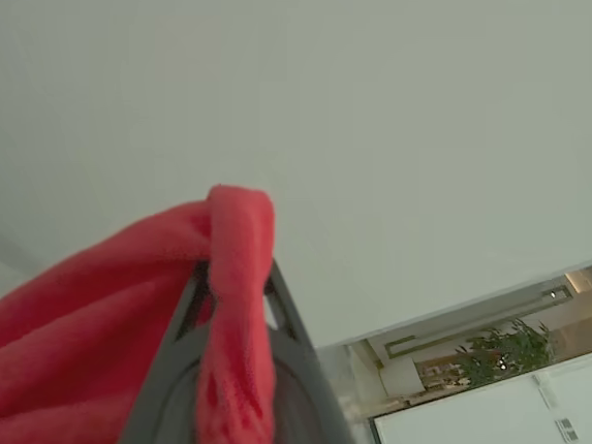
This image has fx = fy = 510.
Question: how far is pixel <479, 5> from pixel <144, 6> in real life
Round it.
Answer: 36 centimeters

Question: Tell me how far into the scene pixel <470, 86> sits, measured from the camera. Round it.
Answer: 65 centimeters

Question: I'm wondering how far pixel <173, 147> is from pixel <354, 70>. Round it.
Answer: 24 centimeters

Question: Find the distance between pixel <231, 82> and the camera. Round it.
Answer: 60 centimeters

Question: Can you measure pixel <470, 86> to pixel <86, 104>? Round it.
Answer: 46 centimeters

Question: Range to pixel <479, 5>? Round it.
Answer: 57 centimeters

Question: How much distance separates the camera from pixel <144, 6>? Round it.
Answer: 51 centimeters

Question: pixel <173, 147> further than 26 centimeters from cam
Yes or no?
Answer: yes

